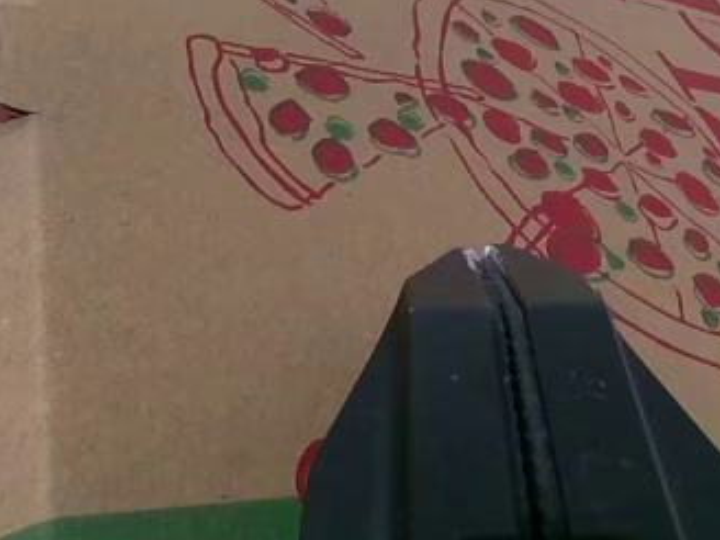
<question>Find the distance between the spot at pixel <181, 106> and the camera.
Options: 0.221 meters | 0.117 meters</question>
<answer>0.117 meters</answer>
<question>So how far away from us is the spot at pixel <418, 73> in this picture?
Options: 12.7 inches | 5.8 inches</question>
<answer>5.8 inches</answer>
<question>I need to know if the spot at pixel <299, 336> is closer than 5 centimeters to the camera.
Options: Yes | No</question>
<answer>No</answer>
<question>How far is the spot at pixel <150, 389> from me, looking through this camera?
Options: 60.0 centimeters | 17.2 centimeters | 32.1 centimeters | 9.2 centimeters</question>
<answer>9.2 centimeters</answer>
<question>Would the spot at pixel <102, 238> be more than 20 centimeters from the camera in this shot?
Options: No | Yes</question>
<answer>No</answer>
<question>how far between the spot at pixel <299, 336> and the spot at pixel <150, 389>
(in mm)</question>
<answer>18 millimeters</answer>
